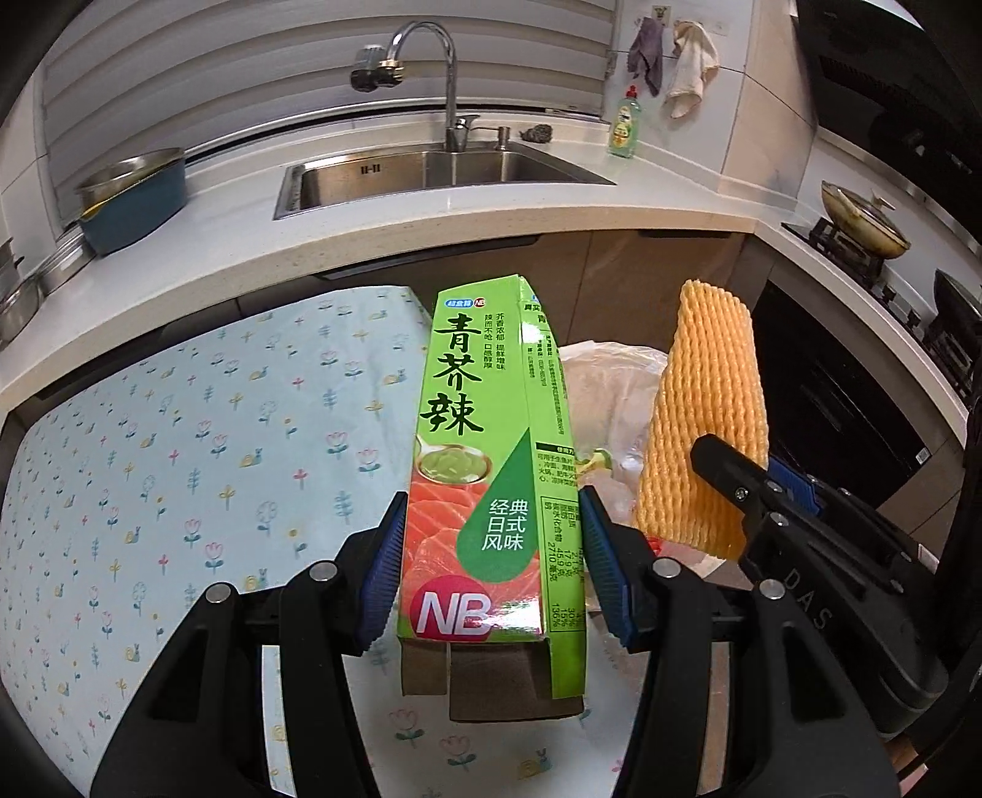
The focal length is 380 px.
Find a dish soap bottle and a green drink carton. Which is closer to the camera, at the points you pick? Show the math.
Dish soap bottle: at (622, 142), depth ≈ 81.2 cm
Green drink carton: at (492, 616), depth ≈ 8.6 cm
Comparison: 8.6 < 81.2
Answer: green drink carton
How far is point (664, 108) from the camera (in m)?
0.733
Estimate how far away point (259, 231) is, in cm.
37.9
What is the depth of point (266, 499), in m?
0.222
